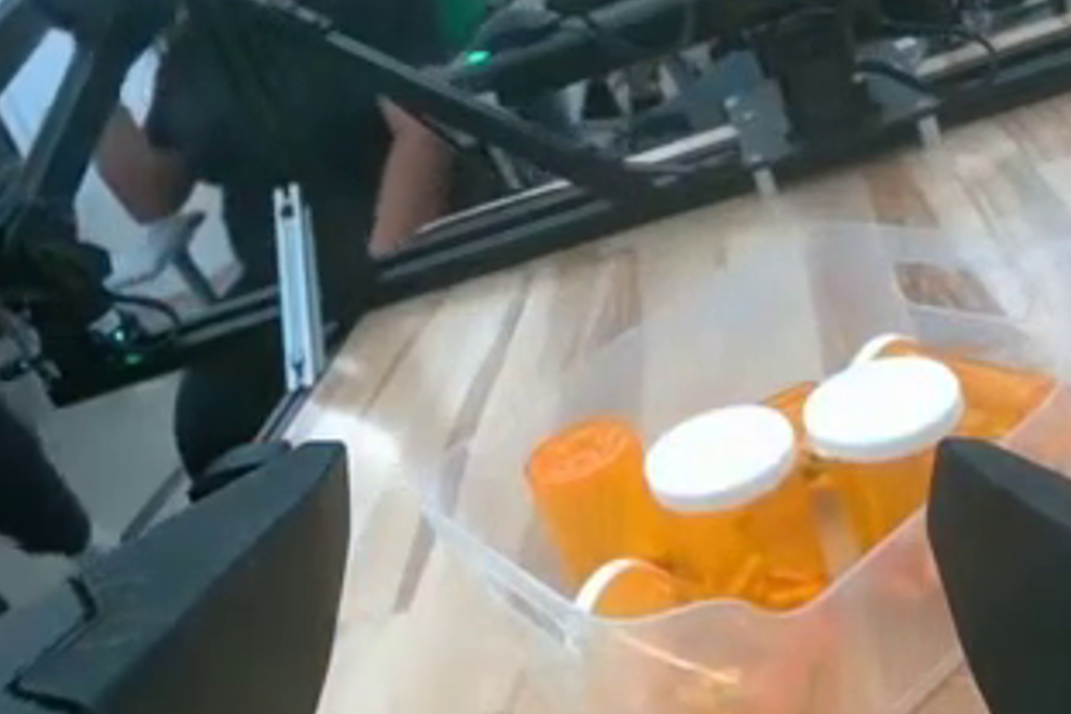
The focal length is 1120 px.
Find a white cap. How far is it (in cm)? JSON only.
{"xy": [719, 458], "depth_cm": 31.9}
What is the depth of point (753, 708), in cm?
28.4
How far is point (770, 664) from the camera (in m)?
0.280
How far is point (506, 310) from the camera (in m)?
0.720
